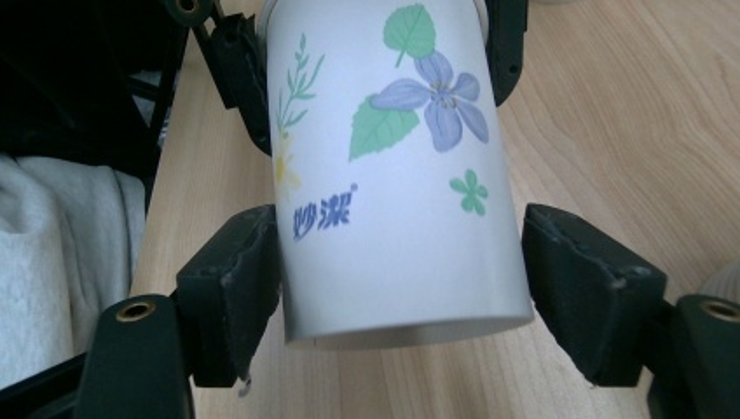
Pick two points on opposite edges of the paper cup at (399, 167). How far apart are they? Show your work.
Physical size: about 4.9 cm
Endpoints: (274, 179), (503, 158)
Size in the image = sqrt((503 - 274)^2 + (179 - 158)^2) = 230 px
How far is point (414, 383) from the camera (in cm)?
15.9
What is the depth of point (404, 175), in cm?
7.1
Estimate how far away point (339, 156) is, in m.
0.073
